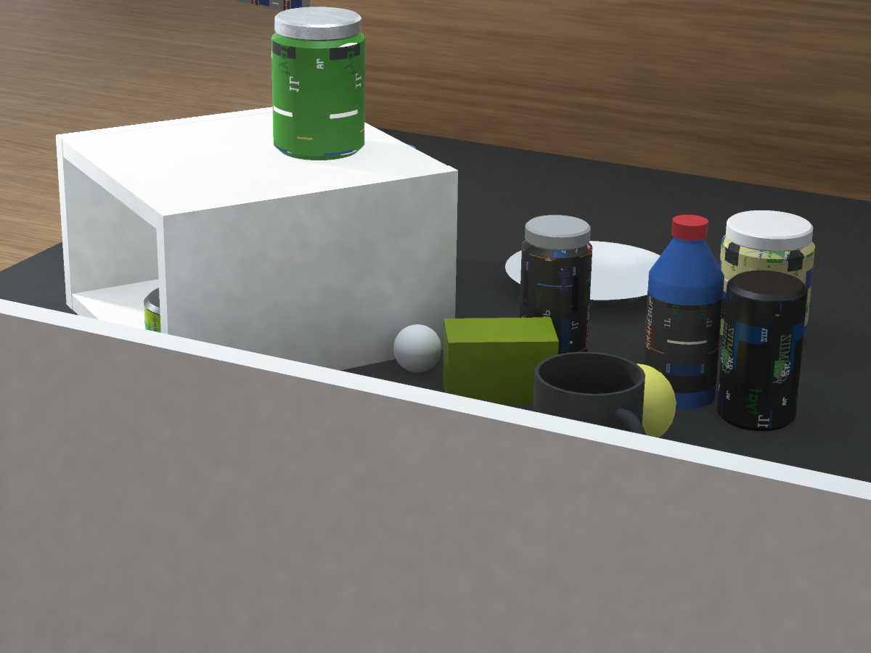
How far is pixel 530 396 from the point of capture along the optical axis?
1.589 meters

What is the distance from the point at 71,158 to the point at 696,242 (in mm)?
580

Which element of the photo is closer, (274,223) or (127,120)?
(274,223)

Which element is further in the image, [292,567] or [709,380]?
[709,380]

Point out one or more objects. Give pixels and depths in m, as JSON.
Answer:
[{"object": "can", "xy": [761, 350], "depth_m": 1.519}, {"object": "ball", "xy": [417, 348], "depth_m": 1.629}]

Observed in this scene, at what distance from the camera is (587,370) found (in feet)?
4.804

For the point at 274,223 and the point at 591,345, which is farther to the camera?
the point at 591,345

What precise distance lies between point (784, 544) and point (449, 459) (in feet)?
0.654

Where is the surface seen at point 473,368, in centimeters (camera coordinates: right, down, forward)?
(3.2, 3.5, 157.6)

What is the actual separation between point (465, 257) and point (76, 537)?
0.788 meters

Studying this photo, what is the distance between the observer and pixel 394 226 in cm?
163.5

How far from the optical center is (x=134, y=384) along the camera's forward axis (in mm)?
1161

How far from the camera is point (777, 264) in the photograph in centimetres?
167.8

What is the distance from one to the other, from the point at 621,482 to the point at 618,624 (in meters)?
0.090

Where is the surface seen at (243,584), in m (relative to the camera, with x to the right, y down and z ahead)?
(-0.122, 0.164, 1.176)

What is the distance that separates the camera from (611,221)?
6.742 feet

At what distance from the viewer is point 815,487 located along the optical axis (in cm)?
97.7

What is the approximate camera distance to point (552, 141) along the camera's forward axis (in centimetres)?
229.1
